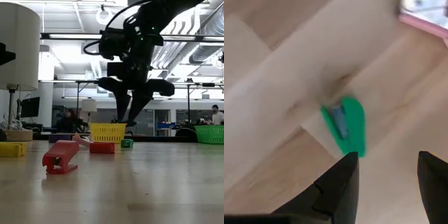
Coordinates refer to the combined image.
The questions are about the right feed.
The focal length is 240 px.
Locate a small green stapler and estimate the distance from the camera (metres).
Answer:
(345, 125), 0.152 metres

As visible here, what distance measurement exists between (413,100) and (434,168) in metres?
0.089

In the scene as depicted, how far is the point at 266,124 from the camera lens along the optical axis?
0.158 meters

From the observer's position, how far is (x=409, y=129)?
0.545 ft

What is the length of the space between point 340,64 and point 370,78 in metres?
0.021

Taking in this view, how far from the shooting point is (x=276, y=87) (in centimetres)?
15.5

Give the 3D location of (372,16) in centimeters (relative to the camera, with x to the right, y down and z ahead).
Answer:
(2.3, -6.0, 15.3)

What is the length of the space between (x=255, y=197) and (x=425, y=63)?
0.144m

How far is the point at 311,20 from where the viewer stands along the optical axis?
0.494 ft

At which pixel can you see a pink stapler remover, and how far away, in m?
[446,13], 0.142 m

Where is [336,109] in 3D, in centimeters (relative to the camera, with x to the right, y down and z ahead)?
(0.1, -0.1, 15.6)

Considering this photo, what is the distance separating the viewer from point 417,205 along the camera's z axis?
0.176m

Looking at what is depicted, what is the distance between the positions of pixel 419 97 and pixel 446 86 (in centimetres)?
2.1

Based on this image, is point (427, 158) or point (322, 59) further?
point (322, 59)

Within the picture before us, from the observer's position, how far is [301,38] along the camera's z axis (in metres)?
0.152

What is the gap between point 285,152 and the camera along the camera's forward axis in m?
0.162

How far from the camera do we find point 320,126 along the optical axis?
0.161m

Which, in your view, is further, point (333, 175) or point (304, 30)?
point (304, 30)
